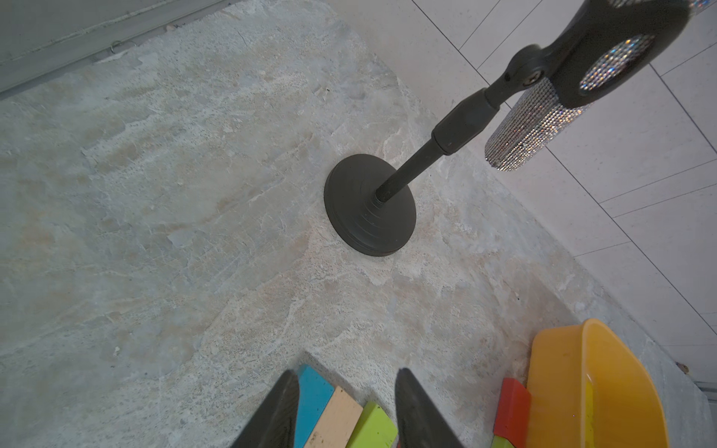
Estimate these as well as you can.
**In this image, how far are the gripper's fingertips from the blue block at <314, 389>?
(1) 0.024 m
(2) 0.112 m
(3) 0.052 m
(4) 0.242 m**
2

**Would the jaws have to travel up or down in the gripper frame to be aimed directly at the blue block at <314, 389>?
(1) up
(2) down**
2

